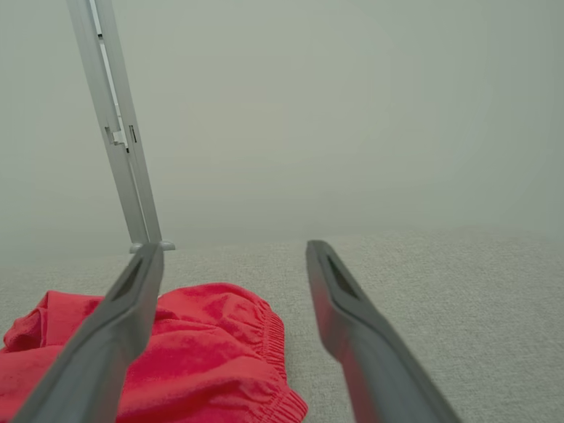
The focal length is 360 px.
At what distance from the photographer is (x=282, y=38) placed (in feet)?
2.166

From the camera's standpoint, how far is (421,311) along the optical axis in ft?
1.116

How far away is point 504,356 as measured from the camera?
0.956 feet

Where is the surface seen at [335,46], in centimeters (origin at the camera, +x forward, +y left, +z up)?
(67.5, -9.3, 29.6)

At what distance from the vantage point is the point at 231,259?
0.443 meters

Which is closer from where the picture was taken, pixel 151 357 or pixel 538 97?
pixel 151 357

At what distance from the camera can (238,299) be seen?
0.286 meters

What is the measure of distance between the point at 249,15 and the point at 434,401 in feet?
2.279

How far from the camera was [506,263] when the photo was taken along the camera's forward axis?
0.421 metres

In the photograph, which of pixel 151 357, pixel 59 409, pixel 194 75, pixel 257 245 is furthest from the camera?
pixel 194 75

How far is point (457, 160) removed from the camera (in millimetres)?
773

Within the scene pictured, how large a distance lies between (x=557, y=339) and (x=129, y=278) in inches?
13.69

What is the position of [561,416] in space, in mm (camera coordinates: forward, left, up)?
(246, -176, -130)

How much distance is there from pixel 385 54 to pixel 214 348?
2.072 feet

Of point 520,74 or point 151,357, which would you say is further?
point 520,74

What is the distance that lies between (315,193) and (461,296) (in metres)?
0.441

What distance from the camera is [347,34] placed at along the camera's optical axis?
67.0cm

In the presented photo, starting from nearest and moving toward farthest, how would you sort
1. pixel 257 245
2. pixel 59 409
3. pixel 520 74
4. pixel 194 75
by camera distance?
1. pixel 59 409
2. pixel 257 245
3. pixel 194 75
4. pixel 520 74

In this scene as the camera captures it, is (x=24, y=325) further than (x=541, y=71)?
No

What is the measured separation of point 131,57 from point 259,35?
242mm

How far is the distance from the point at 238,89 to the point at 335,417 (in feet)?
1.933

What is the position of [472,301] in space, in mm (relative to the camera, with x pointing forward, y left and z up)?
(355, -172, -83)

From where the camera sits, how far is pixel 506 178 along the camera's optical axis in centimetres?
79.7
